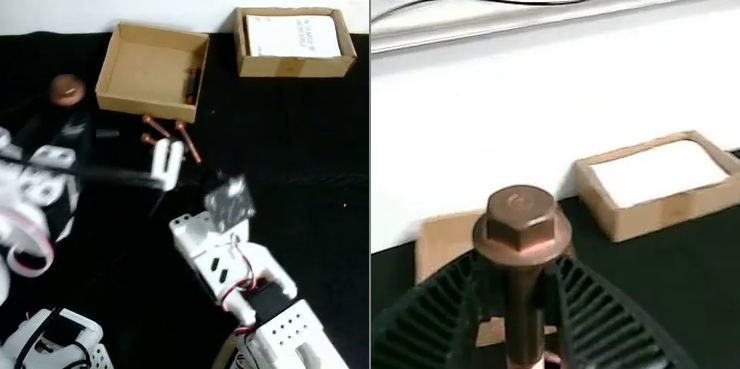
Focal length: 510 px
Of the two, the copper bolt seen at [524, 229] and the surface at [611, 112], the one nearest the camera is the copper bolt seen at [524, 229].
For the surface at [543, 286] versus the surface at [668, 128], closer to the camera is the surface at [543, 286].
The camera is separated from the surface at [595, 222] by 59.3 cm.
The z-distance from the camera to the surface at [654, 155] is 62.6 cm.
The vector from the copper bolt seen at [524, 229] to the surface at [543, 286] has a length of 1.7 cm.
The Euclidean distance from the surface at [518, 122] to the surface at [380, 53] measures 16.4 cm.
